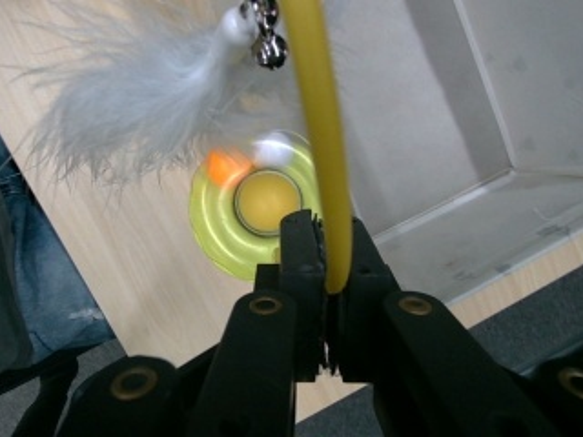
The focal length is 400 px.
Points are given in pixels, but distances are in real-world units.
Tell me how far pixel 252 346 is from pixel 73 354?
0.622m

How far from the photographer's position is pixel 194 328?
0.466 meters

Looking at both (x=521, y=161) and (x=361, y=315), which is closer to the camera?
(x=361, y=315)

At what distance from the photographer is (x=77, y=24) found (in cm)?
41.8

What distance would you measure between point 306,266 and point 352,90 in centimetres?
42.0

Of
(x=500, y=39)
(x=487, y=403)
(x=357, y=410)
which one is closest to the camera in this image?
(x=487, y=403)

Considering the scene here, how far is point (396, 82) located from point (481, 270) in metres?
0.256

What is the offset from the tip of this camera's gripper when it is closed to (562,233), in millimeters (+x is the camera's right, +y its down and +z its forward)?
(209, 6, 205)

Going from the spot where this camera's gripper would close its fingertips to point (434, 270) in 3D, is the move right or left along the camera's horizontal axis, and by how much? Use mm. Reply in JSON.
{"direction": "right", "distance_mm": 122}

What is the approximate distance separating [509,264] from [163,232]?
34.7cm

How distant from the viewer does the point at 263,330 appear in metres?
0.068

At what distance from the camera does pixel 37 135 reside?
1.383ft

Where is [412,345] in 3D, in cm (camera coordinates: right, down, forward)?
(1.9, 2.0, 6.3)

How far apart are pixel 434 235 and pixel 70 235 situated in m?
0.404

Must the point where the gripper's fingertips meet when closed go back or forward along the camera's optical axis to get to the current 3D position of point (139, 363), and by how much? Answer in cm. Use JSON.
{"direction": "back", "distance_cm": 5.2}

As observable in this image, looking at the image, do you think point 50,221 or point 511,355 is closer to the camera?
point 50,221

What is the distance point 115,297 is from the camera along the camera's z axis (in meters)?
0.449

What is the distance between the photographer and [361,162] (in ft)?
1.561

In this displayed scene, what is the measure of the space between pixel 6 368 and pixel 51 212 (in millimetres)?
238

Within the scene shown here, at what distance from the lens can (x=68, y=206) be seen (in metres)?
0.432

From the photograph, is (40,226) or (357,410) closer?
(40,226)

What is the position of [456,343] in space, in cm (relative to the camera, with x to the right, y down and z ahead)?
(2.6, 2.0, 6.3)

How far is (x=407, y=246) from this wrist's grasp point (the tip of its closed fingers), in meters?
0.351

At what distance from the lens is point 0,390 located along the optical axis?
0.564 metres

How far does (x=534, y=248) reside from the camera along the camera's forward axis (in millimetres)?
314

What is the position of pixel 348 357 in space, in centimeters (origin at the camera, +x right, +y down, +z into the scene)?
(1.2, 2.9, 8.4)

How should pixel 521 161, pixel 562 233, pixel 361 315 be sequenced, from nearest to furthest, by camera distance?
pixel 361 315, pixel 562 233, pixel 521 161
